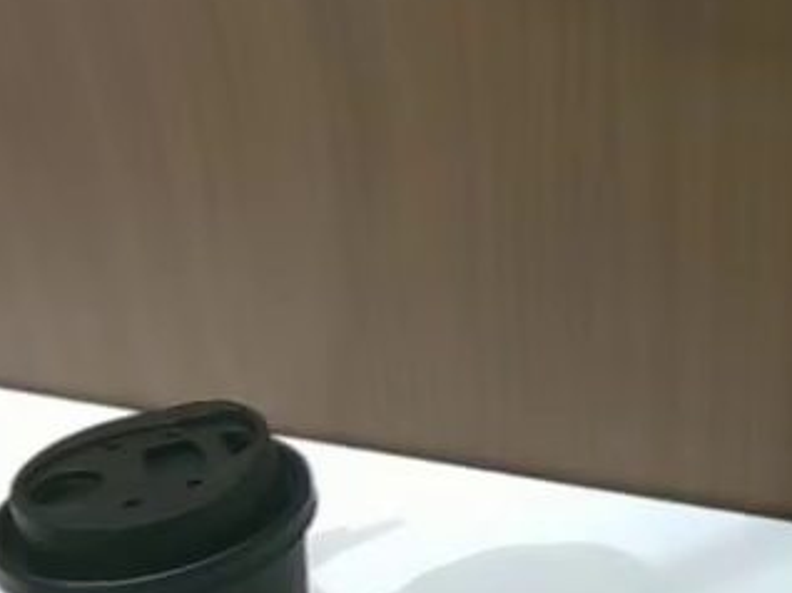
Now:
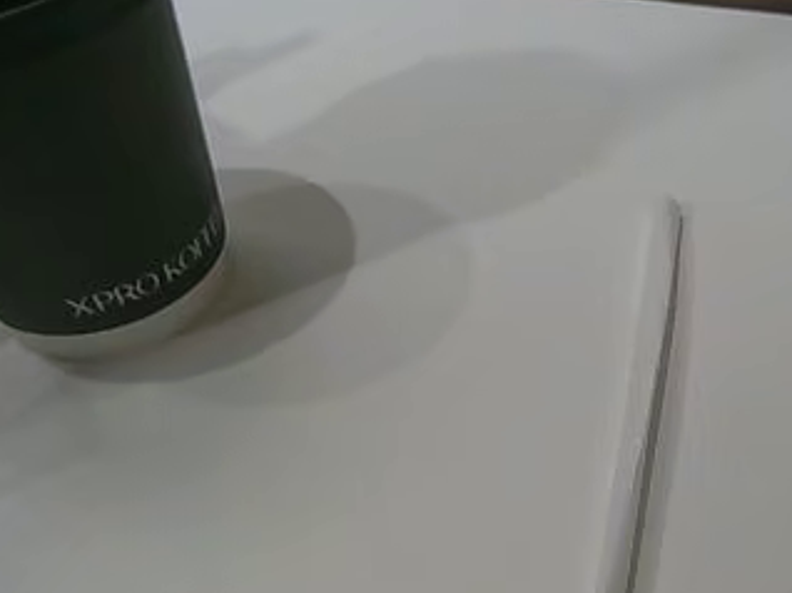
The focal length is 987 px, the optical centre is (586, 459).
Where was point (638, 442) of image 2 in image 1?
out of view
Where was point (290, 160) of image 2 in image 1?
out of view
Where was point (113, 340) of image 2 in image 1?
out of view
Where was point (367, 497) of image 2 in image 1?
out of view
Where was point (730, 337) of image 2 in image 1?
out of view
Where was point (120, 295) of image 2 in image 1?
out of view
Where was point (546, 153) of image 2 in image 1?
out of view
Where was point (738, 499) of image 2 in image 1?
out of view
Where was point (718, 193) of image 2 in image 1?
out of view
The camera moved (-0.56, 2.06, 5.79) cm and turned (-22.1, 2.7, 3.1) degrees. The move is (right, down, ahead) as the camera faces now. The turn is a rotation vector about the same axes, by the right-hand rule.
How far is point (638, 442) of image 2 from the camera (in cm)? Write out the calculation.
Match in image 1: out of view, so can't triangulate
Depth by eye: about 23.3 cm
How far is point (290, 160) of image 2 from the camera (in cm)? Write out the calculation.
Match in image 1: out of view, so can't triangulate
Depth by eye: about 31.7 cm
